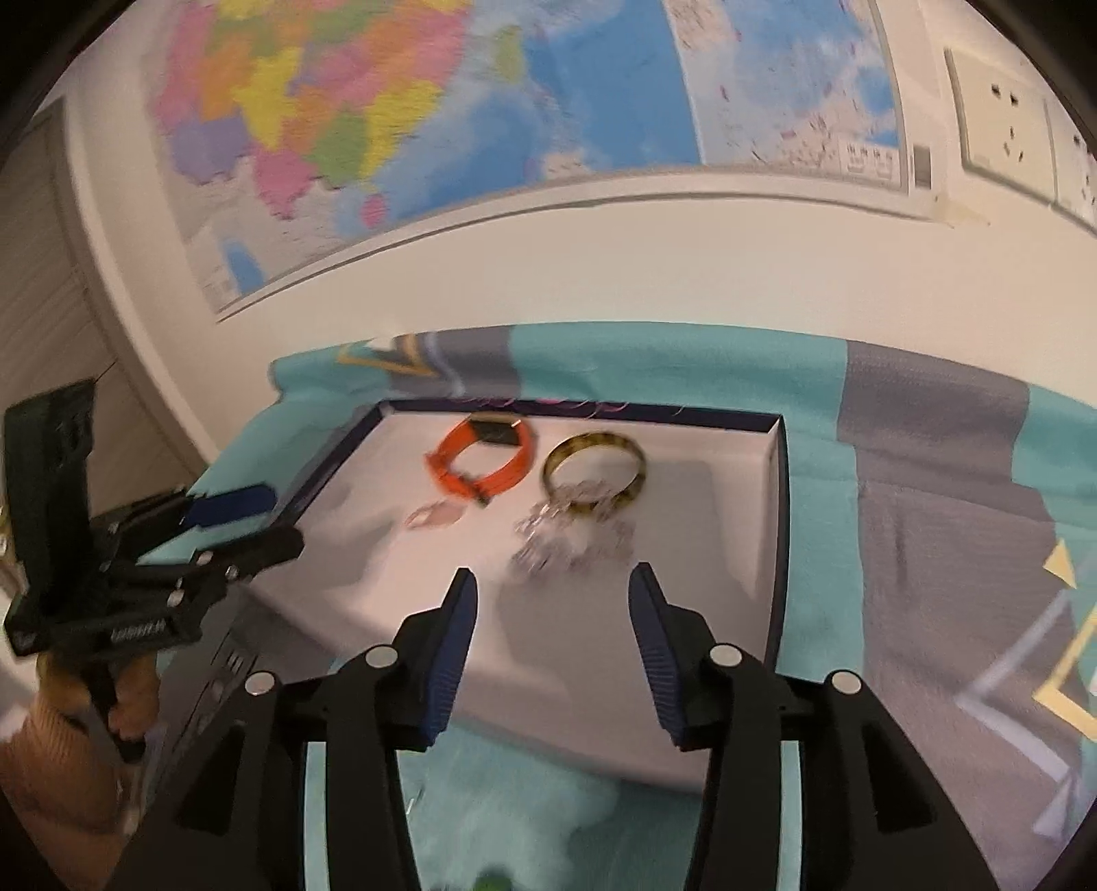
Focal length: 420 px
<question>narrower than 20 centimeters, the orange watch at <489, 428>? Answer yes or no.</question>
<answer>Yes</answer>
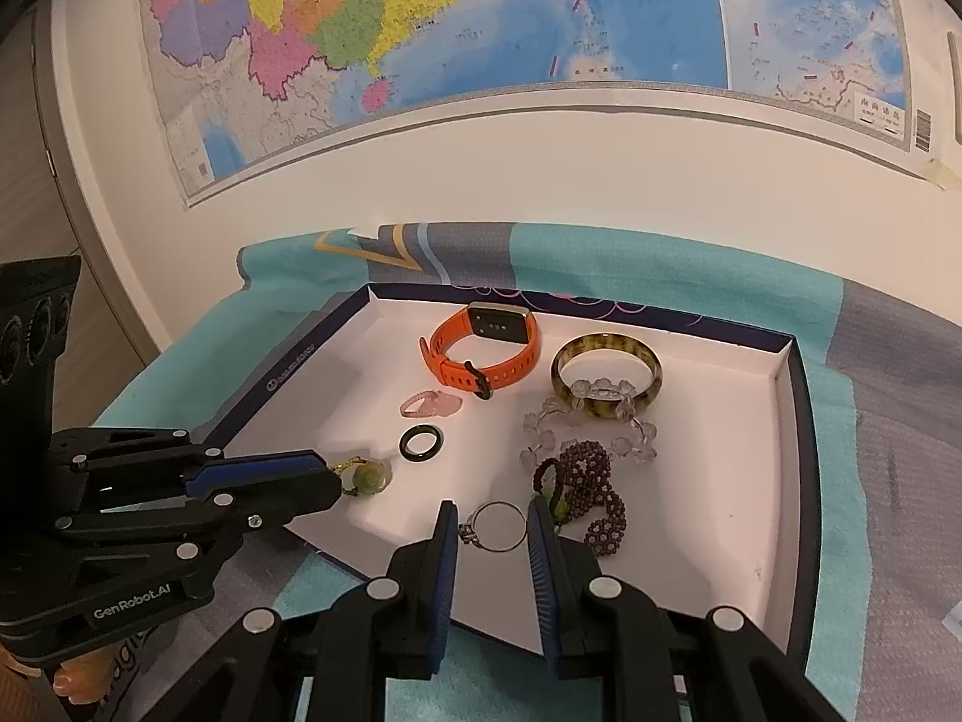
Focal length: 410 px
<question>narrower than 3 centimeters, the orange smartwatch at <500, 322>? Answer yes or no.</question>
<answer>No</answer>
